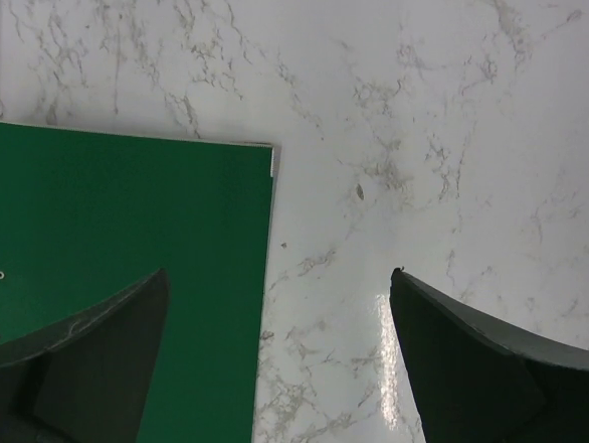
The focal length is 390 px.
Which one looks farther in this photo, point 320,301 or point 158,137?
point 158,137

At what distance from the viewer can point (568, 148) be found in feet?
1.038

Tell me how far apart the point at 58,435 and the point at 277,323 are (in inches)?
10.96

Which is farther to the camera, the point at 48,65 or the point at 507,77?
the point at 48,65

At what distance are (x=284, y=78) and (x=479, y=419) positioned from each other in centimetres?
32.3

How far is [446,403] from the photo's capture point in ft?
0.328

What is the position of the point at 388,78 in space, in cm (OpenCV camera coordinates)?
(8.0, -12.3, 34.0)

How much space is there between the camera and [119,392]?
0.338ft

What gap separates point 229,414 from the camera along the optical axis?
1.126ft

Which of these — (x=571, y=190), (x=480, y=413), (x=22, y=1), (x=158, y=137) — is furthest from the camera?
(x=22, y=1)

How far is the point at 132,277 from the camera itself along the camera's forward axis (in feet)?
1.094

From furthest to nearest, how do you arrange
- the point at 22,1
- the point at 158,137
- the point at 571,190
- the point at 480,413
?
the point at 22,1 > the point at 158,137 > the point at 571,190 > the point at 480,413

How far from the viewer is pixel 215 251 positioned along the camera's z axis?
342 millimetres

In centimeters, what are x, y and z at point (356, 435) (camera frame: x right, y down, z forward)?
(5.3, 18.3, 33.4)

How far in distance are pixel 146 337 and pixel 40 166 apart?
275 millimetres

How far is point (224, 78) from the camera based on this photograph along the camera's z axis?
1.189ft

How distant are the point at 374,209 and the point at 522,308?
14.1 cm

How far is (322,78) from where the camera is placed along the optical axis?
0.349 m

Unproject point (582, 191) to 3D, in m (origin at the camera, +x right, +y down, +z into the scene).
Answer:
(0.227, -0.023, 0.314)

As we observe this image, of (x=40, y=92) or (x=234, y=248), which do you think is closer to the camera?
(x=234, y=248)

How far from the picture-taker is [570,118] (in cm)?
31.7

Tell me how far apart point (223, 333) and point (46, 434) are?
278 mm

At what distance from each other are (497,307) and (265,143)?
238mm
